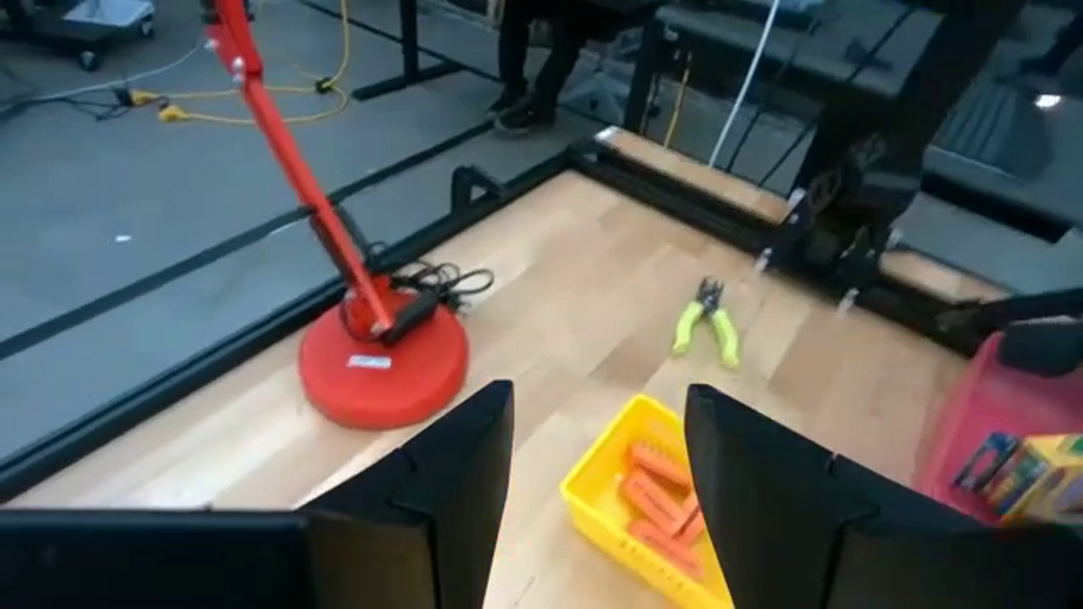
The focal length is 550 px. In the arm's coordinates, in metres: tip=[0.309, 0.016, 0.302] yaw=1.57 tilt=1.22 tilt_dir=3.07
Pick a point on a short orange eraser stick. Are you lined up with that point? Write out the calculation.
Short orange eraser stick: at (648, 457)
Where the gripper would land if lowered straight down: below the picture
Error right in the picture ~ 0.122 m
Error up in the picture ~ 0.188 m
Picture right, in the arm's axes = (cos(yaw), sin(yaw)) = (cos(1.57), sin(1.57)) = (0.001, 1.000)
Picture up, in the arm's axes = (-sin(yaw), cos(yaw)) = (-1.000, 0.001)
Move = error right * picture right + error up * picture up = 0.122 * (0.001, 1.000) + 0.188 * (-1.000, 0.001) = (-0.188, 0.122) m
New position = tip + move = (0.309, 0.016) + (-0.188, 0.122) = (0.121, 0.138) m
Length of the move = sqrt((-0.188)**2 + 0.122**2) = 0.224 m
Lined up (within 0.02 m)? 0.224 >= 0.02, so no
